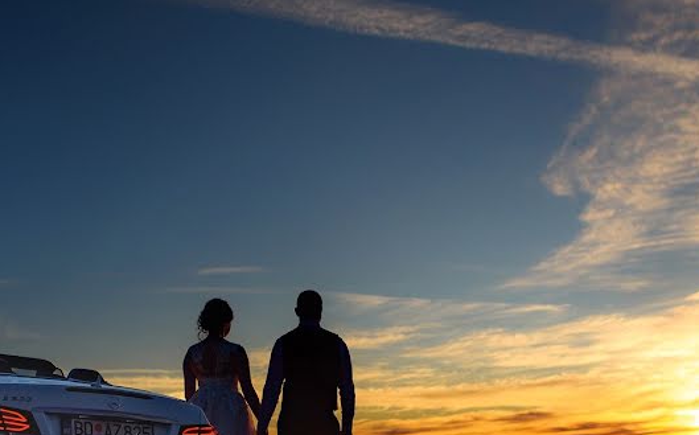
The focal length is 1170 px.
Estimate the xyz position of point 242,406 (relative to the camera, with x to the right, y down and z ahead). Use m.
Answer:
(-0.96, 1.71, 10.53)

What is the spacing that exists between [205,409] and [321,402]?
1246 mm

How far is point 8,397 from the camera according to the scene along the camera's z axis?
7600 mm

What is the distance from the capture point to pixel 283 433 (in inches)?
387

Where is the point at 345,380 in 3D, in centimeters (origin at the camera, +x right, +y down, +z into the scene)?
(-3, 138, 988)

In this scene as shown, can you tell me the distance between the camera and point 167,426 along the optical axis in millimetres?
8123

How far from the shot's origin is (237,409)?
34.4 ft

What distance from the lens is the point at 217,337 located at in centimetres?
1054

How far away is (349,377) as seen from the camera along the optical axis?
992 cm

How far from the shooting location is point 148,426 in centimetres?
802

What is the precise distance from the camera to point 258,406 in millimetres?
10281

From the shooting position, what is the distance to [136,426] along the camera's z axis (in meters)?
7.96

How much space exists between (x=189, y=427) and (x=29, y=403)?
1.17 meters

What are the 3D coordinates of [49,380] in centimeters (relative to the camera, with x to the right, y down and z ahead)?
(-213, 116, 837)

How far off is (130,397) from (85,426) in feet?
1.42
